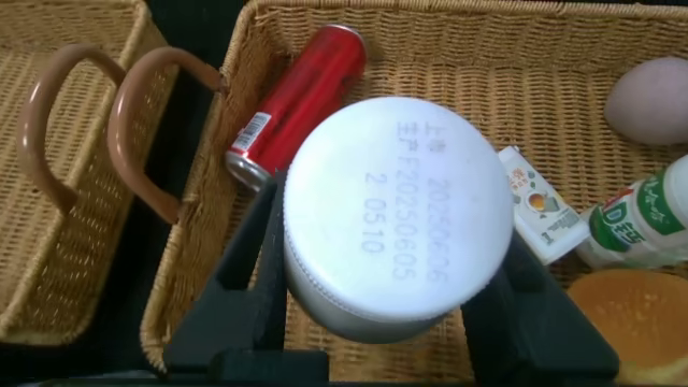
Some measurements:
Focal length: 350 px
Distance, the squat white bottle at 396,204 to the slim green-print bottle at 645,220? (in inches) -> I'd say 8.1 in.
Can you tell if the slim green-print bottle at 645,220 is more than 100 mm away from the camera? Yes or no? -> Yes.
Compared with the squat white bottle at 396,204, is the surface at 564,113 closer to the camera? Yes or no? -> No.
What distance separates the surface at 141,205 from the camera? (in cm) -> I'd say 31.2 cm.
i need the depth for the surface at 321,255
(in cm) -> Roughly 7.6 cm from the viewpoint.
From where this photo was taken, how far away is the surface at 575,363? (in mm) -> Close to 75 mm.
